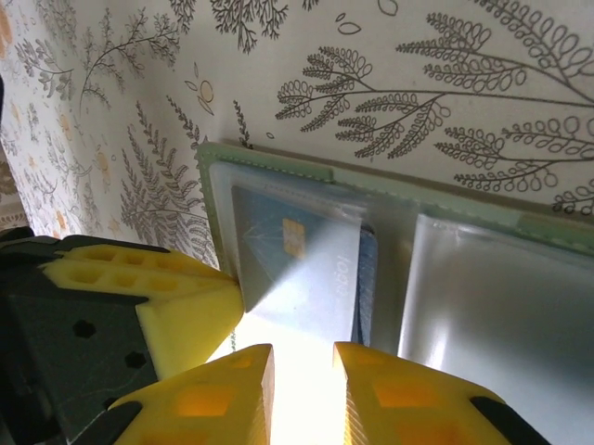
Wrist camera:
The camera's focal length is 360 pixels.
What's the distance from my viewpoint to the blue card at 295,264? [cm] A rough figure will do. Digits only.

11

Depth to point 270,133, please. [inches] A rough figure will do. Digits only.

4

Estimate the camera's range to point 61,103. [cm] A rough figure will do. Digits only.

24

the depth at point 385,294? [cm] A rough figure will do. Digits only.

9

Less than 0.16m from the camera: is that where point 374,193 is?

yes

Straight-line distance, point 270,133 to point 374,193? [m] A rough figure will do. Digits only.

0.04

